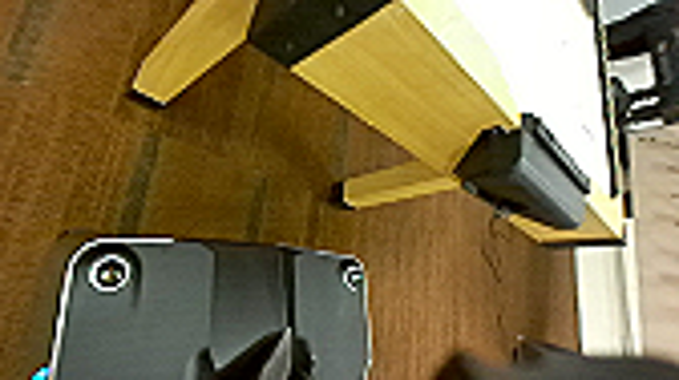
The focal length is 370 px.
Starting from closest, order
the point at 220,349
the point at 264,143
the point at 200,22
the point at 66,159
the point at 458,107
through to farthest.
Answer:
the point at 458,107 → the point at 200,22 → the point at 220,349 → the point at 66,159 → the point at 264,143

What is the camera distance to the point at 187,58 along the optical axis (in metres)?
0.69

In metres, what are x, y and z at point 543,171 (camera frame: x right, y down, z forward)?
(0.249, -0.022, 0.447)

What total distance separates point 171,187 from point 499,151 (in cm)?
78.5

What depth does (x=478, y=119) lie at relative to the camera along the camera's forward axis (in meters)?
0.42

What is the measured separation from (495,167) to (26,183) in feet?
2.87

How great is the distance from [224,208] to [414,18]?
2.715ft

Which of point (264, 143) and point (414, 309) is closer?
point (264, 143)

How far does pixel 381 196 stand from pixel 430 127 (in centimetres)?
68.9

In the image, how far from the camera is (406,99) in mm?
402

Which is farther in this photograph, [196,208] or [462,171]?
[196,208]

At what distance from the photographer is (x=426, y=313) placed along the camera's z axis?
5.077ft

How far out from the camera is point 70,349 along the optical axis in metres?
0.53

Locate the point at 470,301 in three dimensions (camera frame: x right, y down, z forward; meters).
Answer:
(0.642, 0.543, 1.790)

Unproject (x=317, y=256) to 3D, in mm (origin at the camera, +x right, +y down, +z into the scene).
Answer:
(-52, 157, 866)

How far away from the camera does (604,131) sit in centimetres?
75.4

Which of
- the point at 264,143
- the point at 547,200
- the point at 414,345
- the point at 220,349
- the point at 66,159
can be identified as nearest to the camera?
the point at 547,200

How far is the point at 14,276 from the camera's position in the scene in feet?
2.33

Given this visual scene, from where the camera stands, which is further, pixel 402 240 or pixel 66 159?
pixel 402 240

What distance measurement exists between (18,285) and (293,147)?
2.476 ft

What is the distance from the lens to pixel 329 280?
873 millimetres

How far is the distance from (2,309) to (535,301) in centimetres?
252.8

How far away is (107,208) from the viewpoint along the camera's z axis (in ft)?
2.71
